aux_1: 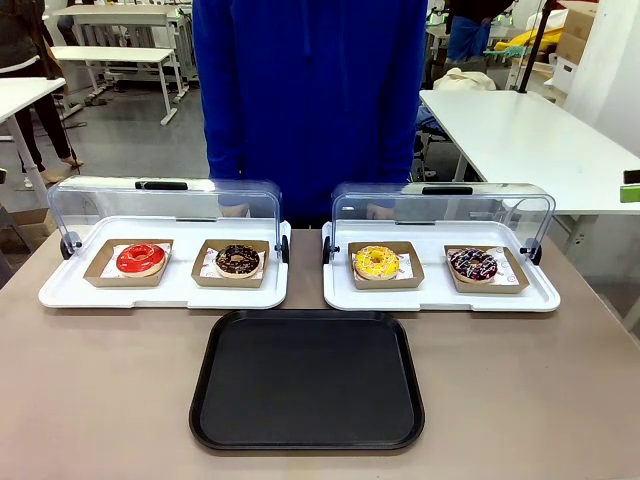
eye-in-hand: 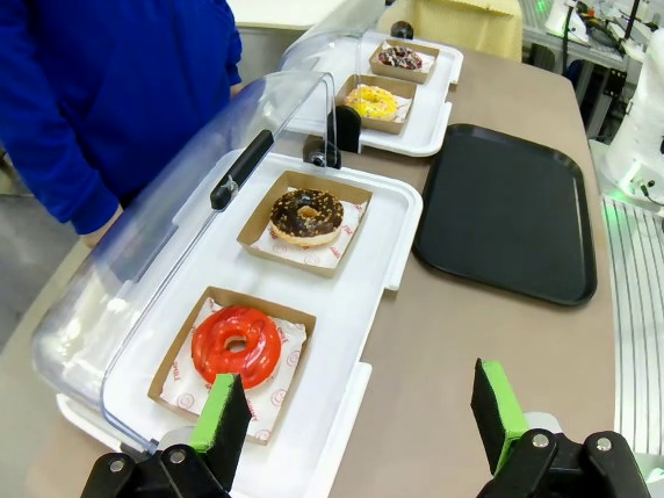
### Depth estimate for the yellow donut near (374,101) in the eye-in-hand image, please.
0.710 m

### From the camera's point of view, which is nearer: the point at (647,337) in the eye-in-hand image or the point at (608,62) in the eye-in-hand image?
The point at (647,337) in the eye-in-hand image

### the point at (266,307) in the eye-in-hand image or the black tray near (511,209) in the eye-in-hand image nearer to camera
The point at (266,307) in the eye-in-hand image

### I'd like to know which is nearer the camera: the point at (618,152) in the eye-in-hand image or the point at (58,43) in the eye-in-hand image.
The point at (58,43) in the eye-in-hand image

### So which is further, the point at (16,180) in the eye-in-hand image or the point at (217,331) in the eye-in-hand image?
The point at (16,180) in the eye-in-hand image

